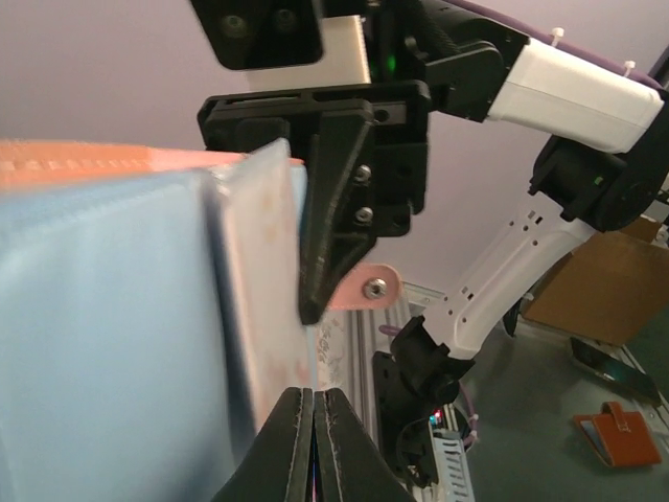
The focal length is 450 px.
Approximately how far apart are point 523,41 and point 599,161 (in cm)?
18.3

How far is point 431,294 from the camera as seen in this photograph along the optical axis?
35.05 inches

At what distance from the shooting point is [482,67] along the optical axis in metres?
0.263

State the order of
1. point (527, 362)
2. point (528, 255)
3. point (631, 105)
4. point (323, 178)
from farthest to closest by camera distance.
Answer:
point (527, 362)
point (528, 255)
point (631, 105)
point (323, 178)

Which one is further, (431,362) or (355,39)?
(431,362)

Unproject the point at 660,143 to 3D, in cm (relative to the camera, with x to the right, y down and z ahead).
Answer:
(26.6, -8.8, 38.5)

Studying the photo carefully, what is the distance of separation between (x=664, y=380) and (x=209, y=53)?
1065 mm

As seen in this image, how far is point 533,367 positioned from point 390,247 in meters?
0.324

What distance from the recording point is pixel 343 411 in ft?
0.258

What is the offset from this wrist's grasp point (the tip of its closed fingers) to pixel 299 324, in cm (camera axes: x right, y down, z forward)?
(-0.7, -1.0, 5.1)

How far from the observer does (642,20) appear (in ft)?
2.076

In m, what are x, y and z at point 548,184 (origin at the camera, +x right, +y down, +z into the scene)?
(0.206, -0.064, 0.450)

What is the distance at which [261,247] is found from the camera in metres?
0.111

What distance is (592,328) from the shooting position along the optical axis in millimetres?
928

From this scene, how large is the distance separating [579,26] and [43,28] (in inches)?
30.20

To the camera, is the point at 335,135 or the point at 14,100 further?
the point at 14,100

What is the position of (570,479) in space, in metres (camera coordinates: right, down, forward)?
(0.317, 0.308, 0.627)

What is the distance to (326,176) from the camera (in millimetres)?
162

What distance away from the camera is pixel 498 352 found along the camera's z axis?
806 millimetres

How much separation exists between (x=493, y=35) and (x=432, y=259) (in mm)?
622

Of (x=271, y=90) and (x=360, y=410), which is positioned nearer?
(x=271, y=90)

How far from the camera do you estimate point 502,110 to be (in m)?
0.308

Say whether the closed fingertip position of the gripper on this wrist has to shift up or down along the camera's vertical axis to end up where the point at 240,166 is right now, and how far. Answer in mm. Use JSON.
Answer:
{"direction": "up", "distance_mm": 54}

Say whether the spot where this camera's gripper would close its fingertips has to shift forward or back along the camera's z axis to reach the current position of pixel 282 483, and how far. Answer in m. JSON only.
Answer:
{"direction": "back", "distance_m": 0.037}

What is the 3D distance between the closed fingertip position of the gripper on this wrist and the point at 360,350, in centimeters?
61.4

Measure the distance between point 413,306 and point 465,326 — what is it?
0.336m

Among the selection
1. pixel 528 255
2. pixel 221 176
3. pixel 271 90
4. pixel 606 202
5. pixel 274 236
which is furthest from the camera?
pixel 528 255
